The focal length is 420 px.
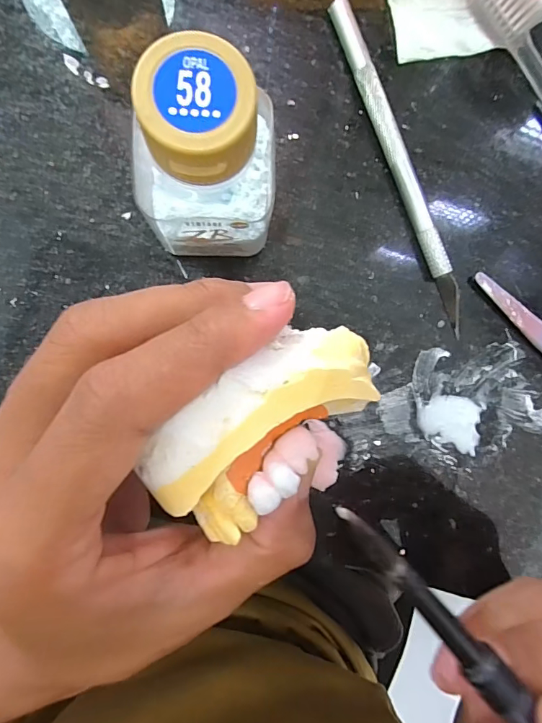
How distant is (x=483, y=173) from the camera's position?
17.7cm

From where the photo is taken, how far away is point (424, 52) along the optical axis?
0.570 ft

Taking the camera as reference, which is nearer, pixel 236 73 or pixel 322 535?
pixel 236 73

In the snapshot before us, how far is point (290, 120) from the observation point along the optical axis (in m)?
0.17

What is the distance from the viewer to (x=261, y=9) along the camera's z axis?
0.559 feet

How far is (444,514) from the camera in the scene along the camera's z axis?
175 mm

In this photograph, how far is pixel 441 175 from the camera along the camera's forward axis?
0.575ft

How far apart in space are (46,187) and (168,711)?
0.885ft

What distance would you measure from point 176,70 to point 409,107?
116 mm

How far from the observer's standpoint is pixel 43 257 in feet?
0.54

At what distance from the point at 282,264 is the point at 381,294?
1.69 inches

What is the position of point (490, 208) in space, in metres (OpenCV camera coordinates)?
(0.093, -0.064, 0.177)

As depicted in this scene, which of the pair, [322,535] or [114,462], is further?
[322,535]

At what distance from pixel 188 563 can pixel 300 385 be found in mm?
62

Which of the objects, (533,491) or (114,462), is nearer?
(114,462)

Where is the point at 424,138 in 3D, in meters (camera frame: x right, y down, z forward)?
(0.064, -0.093, 0.174)

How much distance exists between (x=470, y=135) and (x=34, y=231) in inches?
7.15

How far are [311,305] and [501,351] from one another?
0.08 meters

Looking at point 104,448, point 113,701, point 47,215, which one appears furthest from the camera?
point 113,701

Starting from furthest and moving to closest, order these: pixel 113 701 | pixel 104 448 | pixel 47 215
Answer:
1. pixel 113 701
2. pixel 47 215
3. pixel 104 448

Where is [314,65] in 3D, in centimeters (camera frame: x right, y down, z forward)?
(1.8, -12.1, 17.2)

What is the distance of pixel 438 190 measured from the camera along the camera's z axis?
175 millimetres

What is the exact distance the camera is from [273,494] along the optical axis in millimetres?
103
